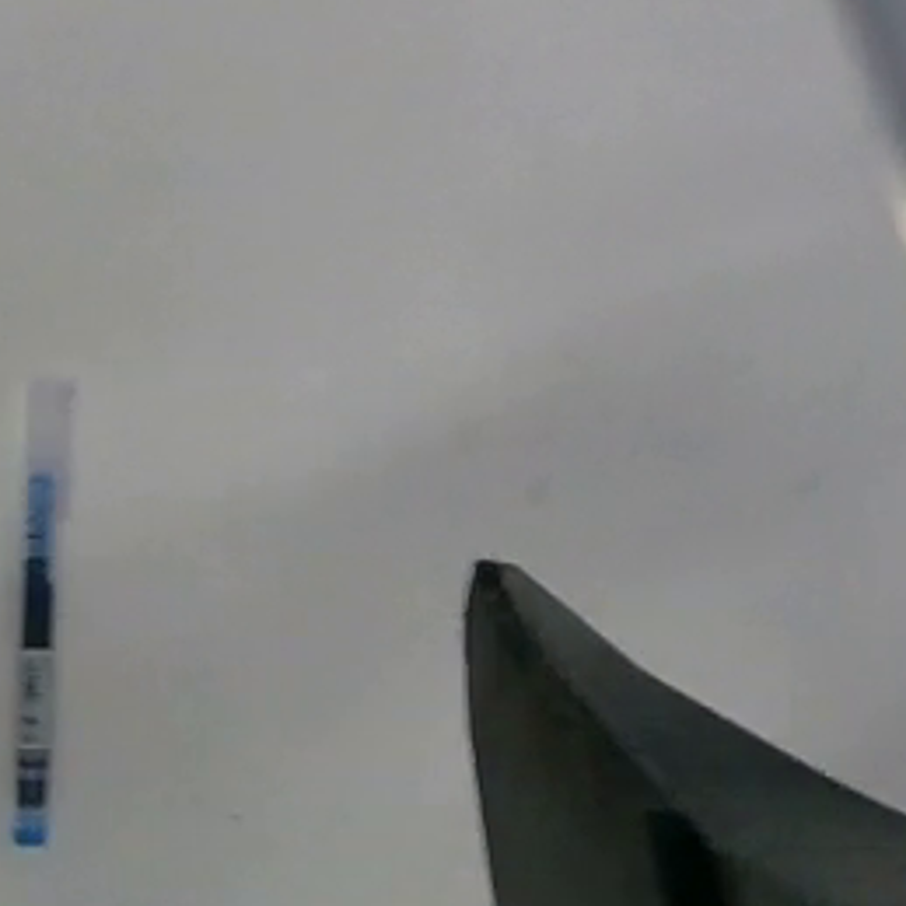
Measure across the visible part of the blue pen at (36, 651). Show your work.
Real size ≈ 14.3 cm
Edges: (26, 845), (51, 380)
Size in the image = √((51 - 26)² + (845 - 380)²) = 466 px
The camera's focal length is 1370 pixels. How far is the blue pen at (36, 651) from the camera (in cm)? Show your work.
Depth = focal length × real size / size in the image = 1370 × 14.3 / 466 = 42.0 cm
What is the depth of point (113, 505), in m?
0.442
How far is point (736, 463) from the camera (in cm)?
57.0
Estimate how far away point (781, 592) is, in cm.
57.0
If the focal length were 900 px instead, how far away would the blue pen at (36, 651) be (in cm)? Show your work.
Depth = focal length × real size / size in the image = 900 × 14.3 / 466 = 27.6 cm
